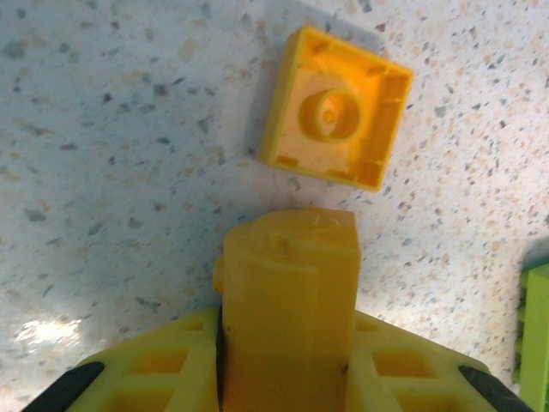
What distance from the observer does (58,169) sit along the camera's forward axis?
0.075m

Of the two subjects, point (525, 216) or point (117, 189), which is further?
point (525, 216)

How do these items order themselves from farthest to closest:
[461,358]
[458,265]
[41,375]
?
[458,265] > [41,375] > [461,358]

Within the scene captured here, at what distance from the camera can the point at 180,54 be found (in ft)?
0.255

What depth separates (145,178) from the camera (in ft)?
0.267

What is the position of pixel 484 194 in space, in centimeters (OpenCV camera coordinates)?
(7.5, -0.4, 11.8)

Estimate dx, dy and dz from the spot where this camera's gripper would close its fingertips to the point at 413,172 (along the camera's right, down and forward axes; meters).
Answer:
(0.043, -0.045, 0.013)

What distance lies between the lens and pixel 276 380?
6.9 centimetres

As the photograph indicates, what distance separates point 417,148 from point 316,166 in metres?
0.037

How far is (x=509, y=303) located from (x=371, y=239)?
78mm

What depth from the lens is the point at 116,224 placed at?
0.268 ft

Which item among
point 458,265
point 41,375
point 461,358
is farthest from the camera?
point 458,265

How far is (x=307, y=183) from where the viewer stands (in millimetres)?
95

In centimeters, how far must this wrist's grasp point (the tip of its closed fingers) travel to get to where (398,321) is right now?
5.0

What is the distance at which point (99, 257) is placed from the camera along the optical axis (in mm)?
82

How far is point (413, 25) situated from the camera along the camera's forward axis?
0.311 ft

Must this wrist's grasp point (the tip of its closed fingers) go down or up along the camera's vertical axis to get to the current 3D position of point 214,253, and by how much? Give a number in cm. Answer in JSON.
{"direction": "up", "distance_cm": 2.1}

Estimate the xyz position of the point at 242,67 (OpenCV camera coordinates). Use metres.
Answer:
(-0.008, -0.034, 0.083)

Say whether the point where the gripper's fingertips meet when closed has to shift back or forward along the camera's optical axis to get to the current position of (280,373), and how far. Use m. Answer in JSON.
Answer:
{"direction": "back", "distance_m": 0.024}

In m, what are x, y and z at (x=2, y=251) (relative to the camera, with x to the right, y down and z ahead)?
(-0.062, 0.011, 0.075)

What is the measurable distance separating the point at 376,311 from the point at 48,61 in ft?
0.377

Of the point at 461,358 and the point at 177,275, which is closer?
the point at 461,358

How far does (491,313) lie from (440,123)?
0.083m

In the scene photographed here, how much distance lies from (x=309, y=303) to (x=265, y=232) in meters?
0.019

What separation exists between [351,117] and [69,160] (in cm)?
6.7

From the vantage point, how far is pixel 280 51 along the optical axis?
85 millimetres
